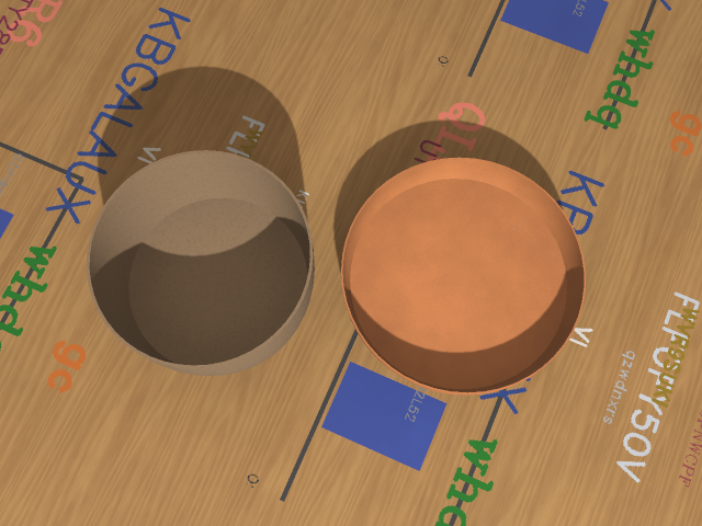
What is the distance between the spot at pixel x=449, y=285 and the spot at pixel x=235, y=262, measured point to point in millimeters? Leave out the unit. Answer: 134
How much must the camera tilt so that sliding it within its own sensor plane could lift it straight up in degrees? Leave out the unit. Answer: 75
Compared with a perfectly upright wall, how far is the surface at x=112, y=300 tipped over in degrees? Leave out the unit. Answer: 4
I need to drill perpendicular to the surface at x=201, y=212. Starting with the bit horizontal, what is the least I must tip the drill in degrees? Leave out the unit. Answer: 90
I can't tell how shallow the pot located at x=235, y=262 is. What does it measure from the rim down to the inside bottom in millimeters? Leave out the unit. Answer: 63
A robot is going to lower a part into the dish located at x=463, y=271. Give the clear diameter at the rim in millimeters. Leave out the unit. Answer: 142
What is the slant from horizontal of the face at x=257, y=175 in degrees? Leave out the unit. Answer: 89
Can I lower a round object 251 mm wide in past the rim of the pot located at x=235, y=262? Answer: no
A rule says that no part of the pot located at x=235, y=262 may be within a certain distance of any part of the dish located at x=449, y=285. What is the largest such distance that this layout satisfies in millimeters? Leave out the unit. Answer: 16
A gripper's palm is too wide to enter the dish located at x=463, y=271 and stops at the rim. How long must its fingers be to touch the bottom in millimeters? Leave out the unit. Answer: 22
